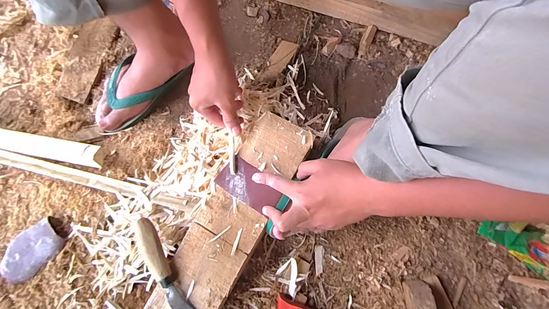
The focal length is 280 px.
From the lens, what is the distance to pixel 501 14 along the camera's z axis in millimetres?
132

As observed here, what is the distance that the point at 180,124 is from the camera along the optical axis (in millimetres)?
516

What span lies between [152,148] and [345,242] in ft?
1.20

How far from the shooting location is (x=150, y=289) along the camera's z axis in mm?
431

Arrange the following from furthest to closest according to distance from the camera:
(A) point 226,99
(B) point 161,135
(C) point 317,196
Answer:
(B) point 161,135, (A) point 226,99, (C) point 317,196

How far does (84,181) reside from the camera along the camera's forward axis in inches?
17.41

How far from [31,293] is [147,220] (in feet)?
0.75

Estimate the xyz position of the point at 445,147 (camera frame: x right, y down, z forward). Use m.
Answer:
(0.131, -0.005, 0.218)

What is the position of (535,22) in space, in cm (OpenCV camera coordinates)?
(10.8, -5.5, 11.8)

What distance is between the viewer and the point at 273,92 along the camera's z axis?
47.4cm

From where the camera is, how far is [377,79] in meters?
0.53

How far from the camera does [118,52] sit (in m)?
0.56

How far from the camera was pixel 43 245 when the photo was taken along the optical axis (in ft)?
1.39

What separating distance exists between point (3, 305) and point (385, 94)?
0.72 meters

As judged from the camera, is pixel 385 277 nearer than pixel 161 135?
Yes

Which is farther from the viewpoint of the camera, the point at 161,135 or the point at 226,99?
the point at 161,135

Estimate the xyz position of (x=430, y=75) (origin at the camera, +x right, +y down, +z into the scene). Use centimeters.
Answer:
(10.9, -5.5, 19.7)

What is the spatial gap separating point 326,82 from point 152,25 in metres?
0.31

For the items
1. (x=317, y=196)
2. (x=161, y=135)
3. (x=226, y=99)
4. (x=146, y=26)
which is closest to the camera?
(x=317, y=196)

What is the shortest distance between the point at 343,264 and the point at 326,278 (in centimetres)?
3.5

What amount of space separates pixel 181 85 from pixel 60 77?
23.7cm

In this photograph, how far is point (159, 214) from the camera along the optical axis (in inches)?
17.07

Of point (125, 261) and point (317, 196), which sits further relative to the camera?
point (125, 261)
